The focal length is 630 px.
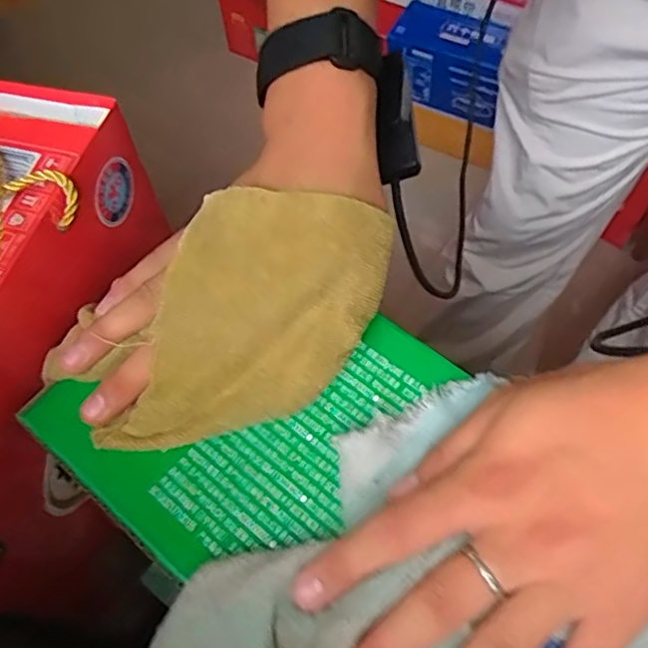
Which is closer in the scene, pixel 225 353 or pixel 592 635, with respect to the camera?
pixel 592 635

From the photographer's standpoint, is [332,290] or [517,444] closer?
[517,444]

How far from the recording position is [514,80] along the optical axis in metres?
0.579

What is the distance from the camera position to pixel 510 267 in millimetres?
716

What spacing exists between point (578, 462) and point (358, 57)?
20.0 centimetres

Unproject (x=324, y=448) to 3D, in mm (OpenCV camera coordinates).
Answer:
(0, 55, 280)

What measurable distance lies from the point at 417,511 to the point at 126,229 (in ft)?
0.787

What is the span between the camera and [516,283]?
0.733 metres

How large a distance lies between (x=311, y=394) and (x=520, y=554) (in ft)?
0.357

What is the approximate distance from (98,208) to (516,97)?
415 mm

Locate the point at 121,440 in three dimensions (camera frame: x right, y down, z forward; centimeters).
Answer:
(-9.0, 5.1, 27.8)

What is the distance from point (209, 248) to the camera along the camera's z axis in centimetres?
29.0

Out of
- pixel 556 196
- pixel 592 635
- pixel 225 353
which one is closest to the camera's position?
pixel 592 635

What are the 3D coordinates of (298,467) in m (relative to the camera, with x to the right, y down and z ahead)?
(-0.011, 0.063, 0.278)

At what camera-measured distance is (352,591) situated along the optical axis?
233 millimetres

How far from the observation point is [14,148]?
0.340 metres

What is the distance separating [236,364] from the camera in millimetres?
278

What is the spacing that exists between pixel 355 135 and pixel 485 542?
18.3 cm

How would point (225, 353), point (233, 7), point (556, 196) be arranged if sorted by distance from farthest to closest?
1. point (233, 7)
2. point (556, 196)
3. point (225, 353)

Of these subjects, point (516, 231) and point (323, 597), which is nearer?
point (323, 597)

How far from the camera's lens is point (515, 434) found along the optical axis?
236mm

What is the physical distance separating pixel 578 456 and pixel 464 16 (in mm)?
1091

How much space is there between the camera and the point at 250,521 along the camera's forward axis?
0.266 m
